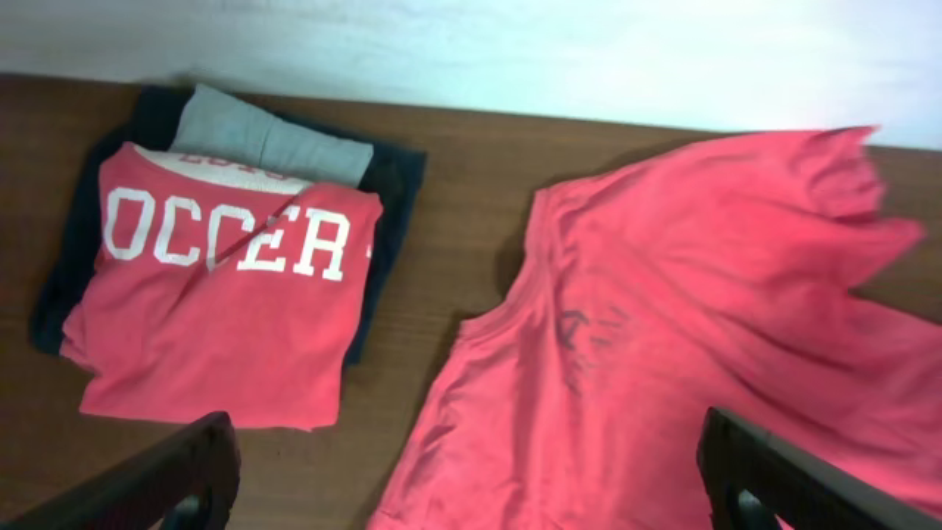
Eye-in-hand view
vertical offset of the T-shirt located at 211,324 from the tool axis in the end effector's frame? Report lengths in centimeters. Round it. 12 centimetres down
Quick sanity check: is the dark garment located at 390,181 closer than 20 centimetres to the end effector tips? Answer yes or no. no
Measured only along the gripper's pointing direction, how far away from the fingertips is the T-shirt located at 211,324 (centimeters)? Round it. 22 centimetres
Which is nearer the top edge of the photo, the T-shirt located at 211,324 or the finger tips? the T-shirt located at 211,324
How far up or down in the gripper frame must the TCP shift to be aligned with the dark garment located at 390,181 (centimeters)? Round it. 5 centimetres down
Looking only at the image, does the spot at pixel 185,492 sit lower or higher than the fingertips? lower
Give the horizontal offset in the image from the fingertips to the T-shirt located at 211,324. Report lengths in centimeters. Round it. 19 centimetres to the left
